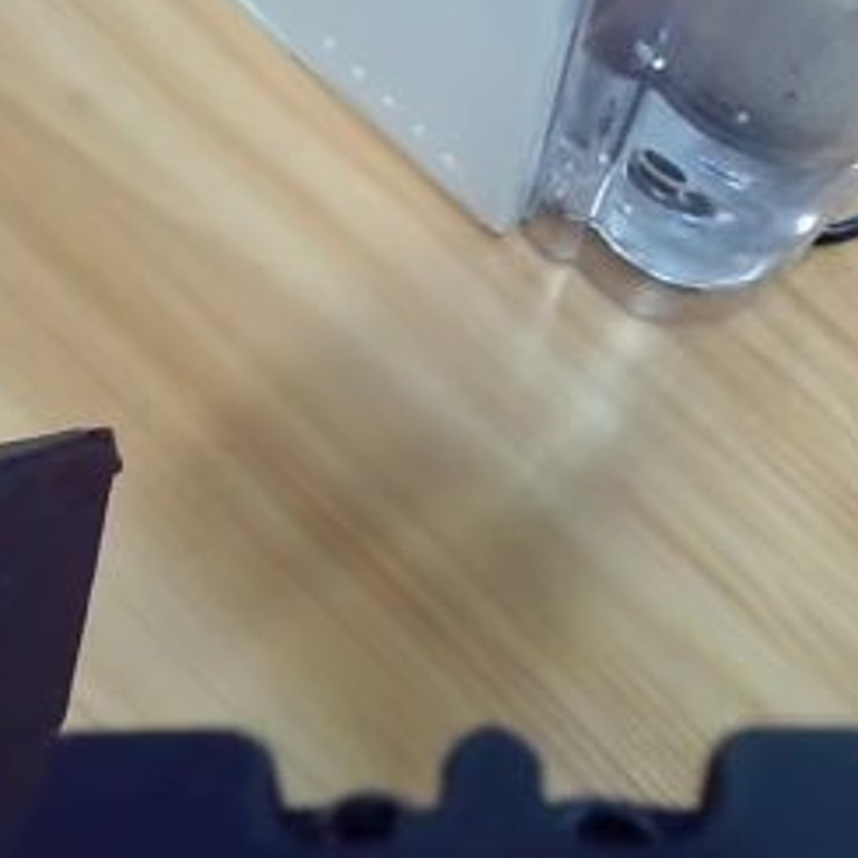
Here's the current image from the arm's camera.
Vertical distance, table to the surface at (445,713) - 0.0in.
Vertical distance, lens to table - 11.1in.
